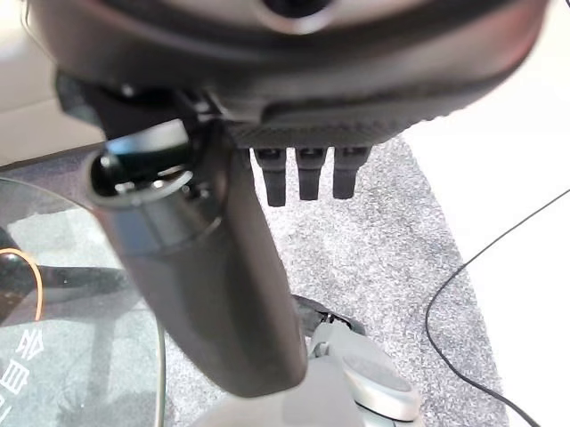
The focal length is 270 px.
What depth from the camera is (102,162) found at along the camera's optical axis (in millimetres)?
50

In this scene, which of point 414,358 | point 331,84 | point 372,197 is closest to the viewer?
point 331,84

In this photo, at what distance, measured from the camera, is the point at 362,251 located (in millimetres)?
582

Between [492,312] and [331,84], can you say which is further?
[492,312]

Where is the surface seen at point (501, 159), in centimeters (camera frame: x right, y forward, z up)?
(48.7, 60.0, 14.3)

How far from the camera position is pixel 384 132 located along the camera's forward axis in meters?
0.07

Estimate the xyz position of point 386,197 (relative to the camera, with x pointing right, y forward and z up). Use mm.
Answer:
(232, 614, 60)

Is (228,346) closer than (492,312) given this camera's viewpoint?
Yes

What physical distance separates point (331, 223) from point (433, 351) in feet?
1.04

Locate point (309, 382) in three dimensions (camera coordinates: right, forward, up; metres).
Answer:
(0.016, 0.176, -0.105)

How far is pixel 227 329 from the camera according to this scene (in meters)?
0.06

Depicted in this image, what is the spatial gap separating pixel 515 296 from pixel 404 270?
0.20 metres

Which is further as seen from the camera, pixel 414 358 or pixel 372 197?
pixel 372 197

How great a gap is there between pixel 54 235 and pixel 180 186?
1.176 feet

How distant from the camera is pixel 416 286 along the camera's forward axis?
546 mm

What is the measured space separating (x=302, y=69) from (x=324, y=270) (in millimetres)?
556

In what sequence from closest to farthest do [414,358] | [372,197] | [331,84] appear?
1. [331,84]
2. [414,358]
3. [372,197]

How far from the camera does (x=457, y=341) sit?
0.51m

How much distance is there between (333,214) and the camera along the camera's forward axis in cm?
61.6

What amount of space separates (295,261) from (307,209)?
12.7cm

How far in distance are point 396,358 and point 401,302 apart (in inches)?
4.14

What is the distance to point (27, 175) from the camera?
682mm

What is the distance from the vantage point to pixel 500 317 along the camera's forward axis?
509 mm
